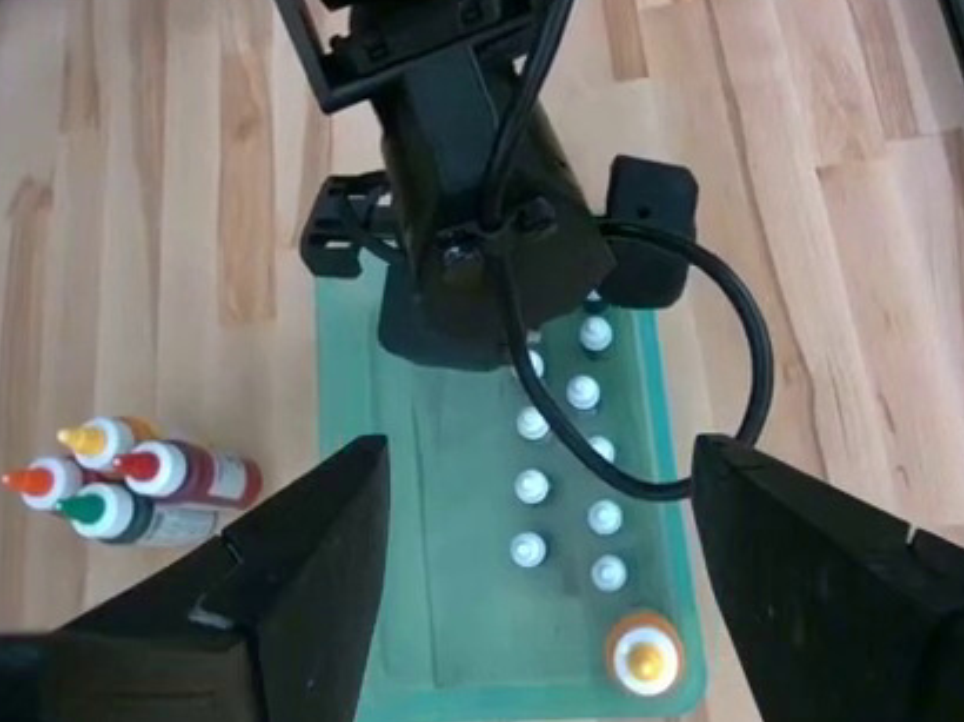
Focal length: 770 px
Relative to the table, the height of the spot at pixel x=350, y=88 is 25 centimeters.
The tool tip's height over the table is 34 centimeters.
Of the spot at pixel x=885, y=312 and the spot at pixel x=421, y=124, the spot at pixel x=421, y=124 is higher.
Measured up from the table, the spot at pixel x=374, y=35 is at 26 centimeters.
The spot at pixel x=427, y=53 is 26 centimeters above the table.
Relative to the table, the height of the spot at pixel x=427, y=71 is 26 centimeters.
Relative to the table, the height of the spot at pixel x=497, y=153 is 26 centimeters.
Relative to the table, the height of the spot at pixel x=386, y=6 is 25 centimeters.
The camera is 45 centimeters above the table.
